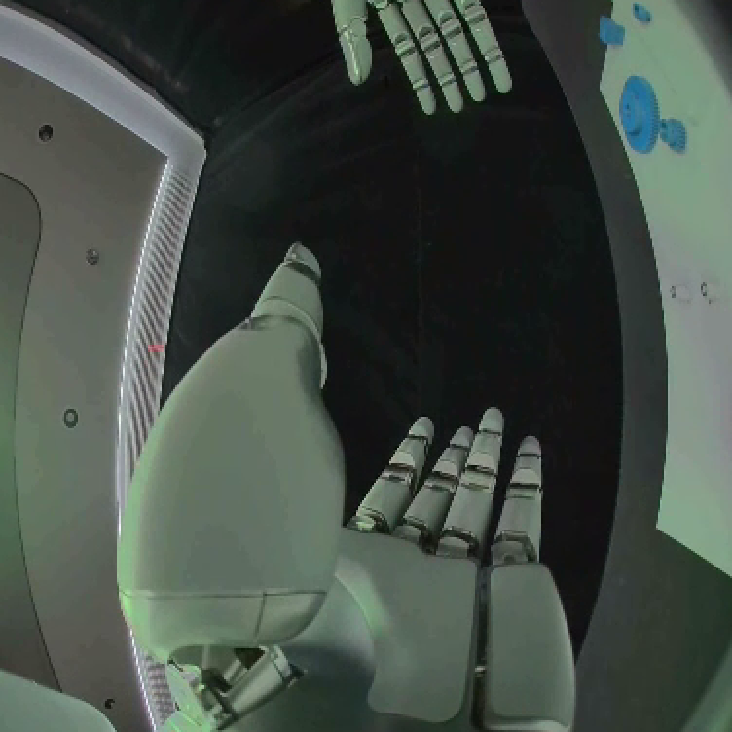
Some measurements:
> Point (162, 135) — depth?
I'd say 955 mm.
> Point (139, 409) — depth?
I'd say 899 mm.
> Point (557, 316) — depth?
I'd say 448 mm.
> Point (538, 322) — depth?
I'd say 464 mm.
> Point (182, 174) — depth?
I'd say 1066 mm.
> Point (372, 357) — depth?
I'd say 593 mm.
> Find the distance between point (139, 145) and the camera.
The camera is 860 mm from point (139, 145).
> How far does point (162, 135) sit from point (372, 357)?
1550 mm
